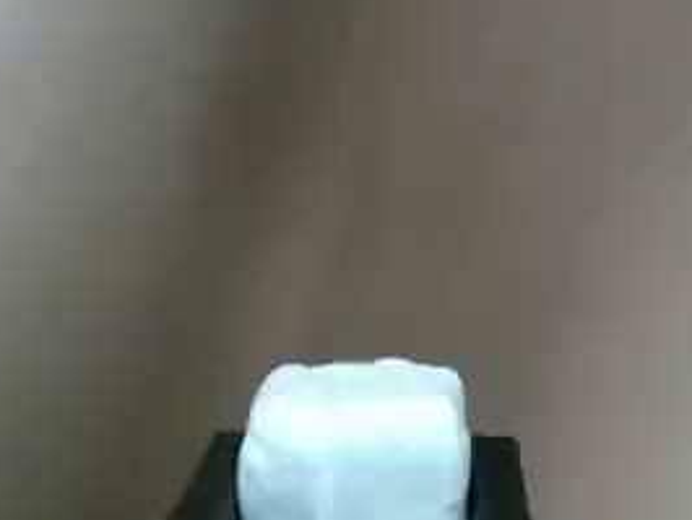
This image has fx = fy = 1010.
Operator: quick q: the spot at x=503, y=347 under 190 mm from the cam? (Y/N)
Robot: N.
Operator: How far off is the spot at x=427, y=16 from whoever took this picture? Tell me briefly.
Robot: Close to 358 mm.
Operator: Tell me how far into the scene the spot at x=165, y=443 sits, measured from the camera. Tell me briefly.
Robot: Estimated at 409 mm.
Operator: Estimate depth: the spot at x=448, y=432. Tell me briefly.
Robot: Estimated at 139 mm.
